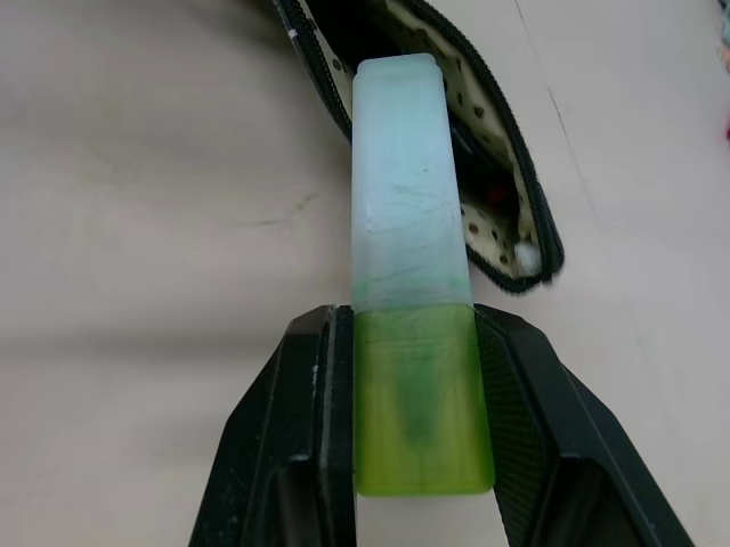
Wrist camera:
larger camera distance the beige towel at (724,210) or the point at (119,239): no beige towel in view
